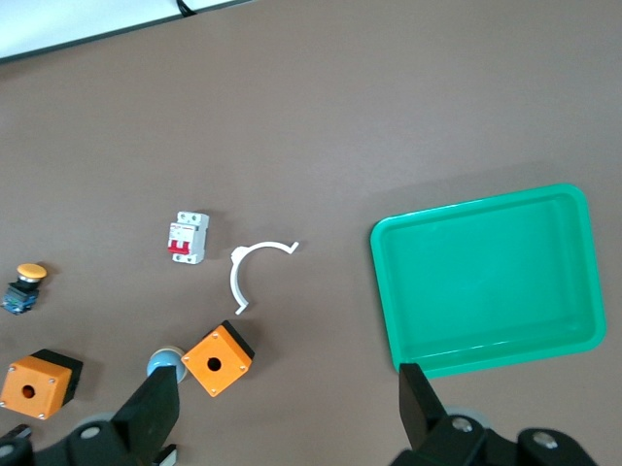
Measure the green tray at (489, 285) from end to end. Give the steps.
True size ≈ 33.6 cm
Opposite edges: (382, 302), (596, 263)
Apparent size = √((596 − 382)² + (302 − 263)²) = 218 px
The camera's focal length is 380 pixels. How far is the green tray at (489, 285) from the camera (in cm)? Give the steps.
Depth = focal length × true size / apparent size = 380 × 33.6 / 218 = 58.6 cm
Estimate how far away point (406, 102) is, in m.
0.59
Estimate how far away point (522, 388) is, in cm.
61.5
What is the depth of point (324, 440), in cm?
63.3
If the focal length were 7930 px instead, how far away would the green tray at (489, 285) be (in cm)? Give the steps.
Depth = focal length × true size / apparent size = 7930 × 33.6 / 218 = 1222.2 cm
